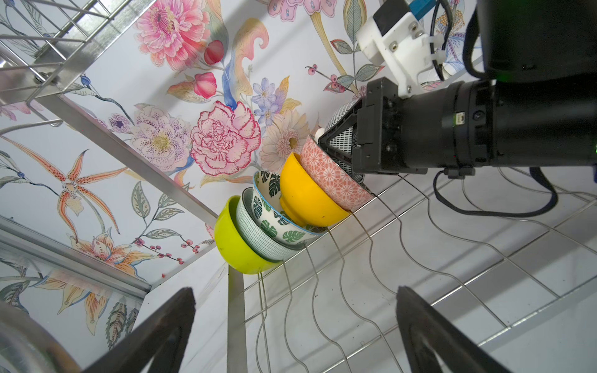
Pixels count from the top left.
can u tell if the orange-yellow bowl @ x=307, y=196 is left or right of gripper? right
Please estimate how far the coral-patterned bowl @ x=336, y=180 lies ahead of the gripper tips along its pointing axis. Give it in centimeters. 14.6
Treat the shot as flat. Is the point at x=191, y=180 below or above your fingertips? above
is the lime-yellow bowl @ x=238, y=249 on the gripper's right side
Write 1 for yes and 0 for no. 0
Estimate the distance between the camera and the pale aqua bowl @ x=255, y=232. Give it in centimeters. 24.9
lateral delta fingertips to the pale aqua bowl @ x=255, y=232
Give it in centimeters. left 4.5
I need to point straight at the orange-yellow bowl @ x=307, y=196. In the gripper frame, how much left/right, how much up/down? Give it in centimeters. right 1.6 and down 3.6
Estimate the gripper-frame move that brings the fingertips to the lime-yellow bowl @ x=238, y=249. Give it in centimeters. left 6.6, down 9.3 and forward 13.1
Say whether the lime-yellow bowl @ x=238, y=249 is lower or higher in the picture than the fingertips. higher
